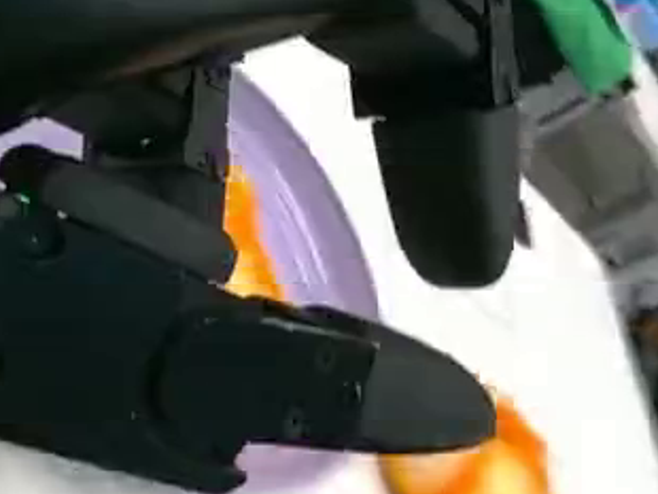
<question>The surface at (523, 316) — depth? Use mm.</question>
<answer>~608 mm.</answer>
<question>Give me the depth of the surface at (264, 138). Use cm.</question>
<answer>~38.8 cm.</answer>
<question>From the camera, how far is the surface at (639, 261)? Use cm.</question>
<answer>~292.2 cm.</answer>
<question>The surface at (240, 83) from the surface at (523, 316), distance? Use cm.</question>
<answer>~32.0 cm.</answer>
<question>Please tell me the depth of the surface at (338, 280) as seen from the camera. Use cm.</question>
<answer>~38.7 cm.</answer>
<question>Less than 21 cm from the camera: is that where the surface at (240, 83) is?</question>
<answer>No.</answer>
